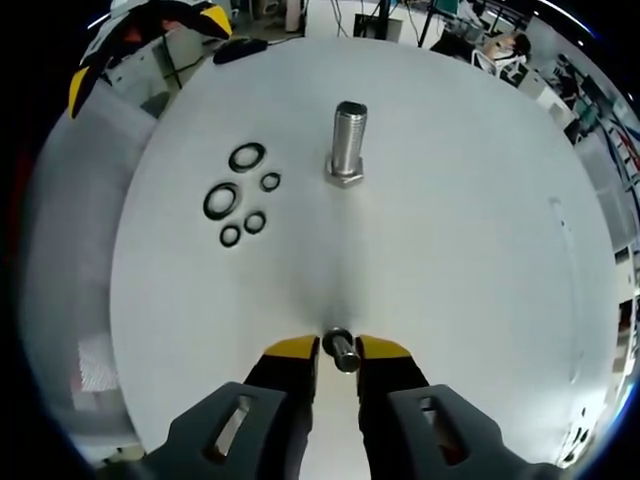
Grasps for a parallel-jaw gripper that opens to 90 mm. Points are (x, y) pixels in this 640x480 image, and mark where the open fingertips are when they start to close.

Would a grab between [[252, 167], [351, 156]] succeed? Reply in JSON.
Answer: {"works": false, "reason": "finger_hits_object"}

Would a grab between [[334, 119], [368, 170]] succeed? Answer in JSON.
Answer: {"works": true}

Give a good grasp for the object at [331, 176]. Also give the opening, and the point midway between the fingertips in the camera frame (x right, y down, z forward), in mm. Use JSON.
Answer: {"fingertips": [[305, 131], [388, 160]], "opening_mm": 61, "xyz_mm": [11, -67, 130]}

